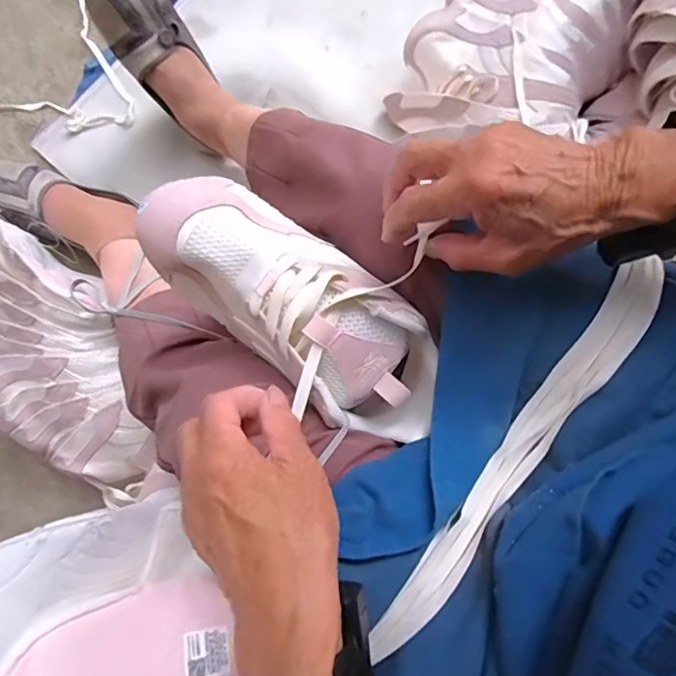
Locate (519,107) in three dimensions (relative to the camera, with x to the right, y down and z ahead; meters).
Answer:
(0.210, -0.266, 0.611)

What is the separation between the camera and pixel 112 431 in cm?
54.4

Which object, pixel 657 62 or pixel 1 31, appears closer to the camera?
pixel 657 62

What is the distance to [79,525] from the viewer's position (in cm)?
30.3

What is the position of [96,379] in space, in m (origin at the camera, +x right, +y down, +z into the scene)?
(-0.245, 0.042, 0.542)

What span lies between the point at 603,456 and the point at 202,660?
266 millimetres

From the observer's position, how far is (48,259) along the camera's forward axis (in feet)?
2.11

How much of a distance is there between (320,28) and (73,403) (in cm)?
62.6

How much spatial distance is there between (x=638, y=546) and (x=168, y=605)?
26.1cm

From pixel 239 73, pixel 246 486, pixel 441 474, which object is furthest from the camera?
pixel 239 73

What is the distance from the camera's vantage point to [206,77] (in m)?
0.63

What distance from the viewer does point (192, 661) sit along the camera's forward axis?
0.30 metres

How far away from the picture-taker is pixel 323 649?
21.7 centimetres

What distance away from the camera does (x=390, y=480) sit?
35.3cm

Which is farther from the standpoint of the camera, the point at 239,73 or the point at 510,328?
the point at 239,73

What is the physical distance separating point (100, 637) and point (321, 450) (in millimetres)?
161

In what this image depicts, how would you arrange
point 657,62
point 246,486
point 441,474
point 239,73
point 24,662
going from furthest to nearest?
point 239,73 → point 657,62 → point 441,474 → point 24,662 → point 246,486

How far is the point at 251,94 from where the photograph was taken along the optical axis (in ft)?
2.40

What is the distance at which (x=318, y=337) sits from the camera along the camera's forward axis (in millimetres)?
347

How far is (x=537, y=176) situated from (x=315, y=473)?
0.19 metres

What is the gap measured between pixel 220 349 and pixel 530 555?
0.26 m

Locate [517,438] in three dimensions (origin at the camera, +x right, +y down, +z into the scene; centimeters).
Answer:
(12.3, 6.9, 36.3)

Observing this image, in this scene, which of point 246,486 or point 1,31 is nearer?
point 246,486
